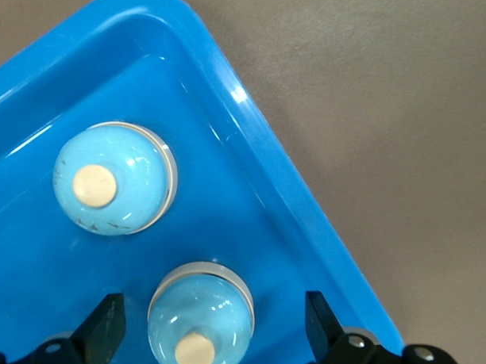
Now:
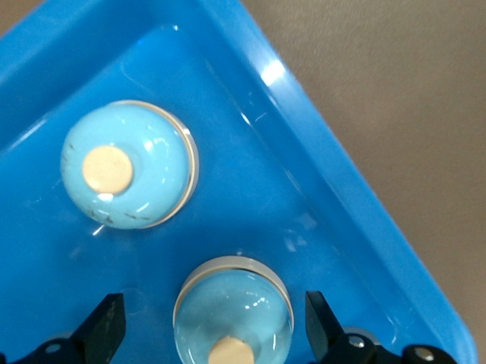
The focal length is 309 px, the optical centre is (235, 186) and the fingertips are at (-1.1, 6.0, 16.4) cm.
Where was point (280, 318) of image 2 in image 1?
[241, 318]
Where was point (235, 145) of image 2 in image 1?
[209, 161]
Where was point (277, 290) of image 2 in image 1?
[241, 294]
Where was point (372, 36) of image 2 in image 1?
[334, 75]
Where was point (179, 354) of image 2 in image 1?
[151, 348]
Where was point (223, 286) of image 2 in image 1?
[193, 289]
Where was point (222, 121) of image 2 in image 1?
[198, 139]
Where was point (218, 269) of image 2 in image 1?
[191, 273]
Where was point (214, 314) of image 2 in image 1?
[184, 313]
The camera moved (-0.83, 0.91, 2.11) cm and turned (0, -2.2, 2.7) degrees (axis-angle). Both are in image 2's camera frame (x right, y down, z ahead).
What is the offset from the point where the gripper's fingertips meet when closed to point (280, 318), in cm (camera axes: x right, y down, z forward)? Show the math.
Same point in image 1: (241, 318)
Lens distortion: small
With the camera's turn undone = (241, 318) rotated by (0, 2.2, -2.7) degrees = (259, 318)
Shift in x = 259 - 280 = -21 px
Pixels from centre = 259 - 235 = 24 px
Depth = (focal length * move right - pixels from centre * move ahead) / shift = (309 * (-0.83) - 24 * 2.11) / (-21) = (-256.47 - 50.64) / (-21) = -307.11 / (-21) = 14.6 cm
Right of the camera = (x - centre x) * depth / focal length = (280 - 235) * 14.6 / 309 = 2.1 cm
Down from the camera = (y - centre y) * depth / focal length = (318 - 186) * 14.6 / 309 = 6.2 cm
Offset = (right, down, depth) - fingertips = (2.1, 6.2, 14.6) - (-1.1, 6.0, 16.4) = (3.2, 0.2, -1.8) cm
Between the fingers? maybe
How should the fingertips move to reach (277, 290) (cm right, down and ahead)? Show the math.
Same point in image 1: (241, 294)
Lens distortion: small
With the camera's turn undone = (241, 294) rotated by (0, 2.2, -2.7) degrees = (258, 294)
Shift in x = 258 - 277 = -19 px
Pixels from centre = 258 - 235 = 23 px
Depth = (focal length * move right - pixels from centre * move ahead) / shift = (309 * (-0.83) - 23 * 2.11) / (-19) = (-256.47 - 48.53) / (-19) = -305 / (-19) = 16.1 cm
Right of the camera = (x - centre x) * depth / focal length = (277 - 235) * 16.1 / 309 = 2.2 cm
Down from the camera = (y - centre y) * depth / focal length = (290 - 186) * 16.1 / 309 = 5.4 cm
Offset = (right, down, depth) - fingertips = (2.2, 5.4, 16.1) - (-1.1, 6.0, 16.4) = (3.3, -0.6, -0.3) cm
Between the fingers? maybe
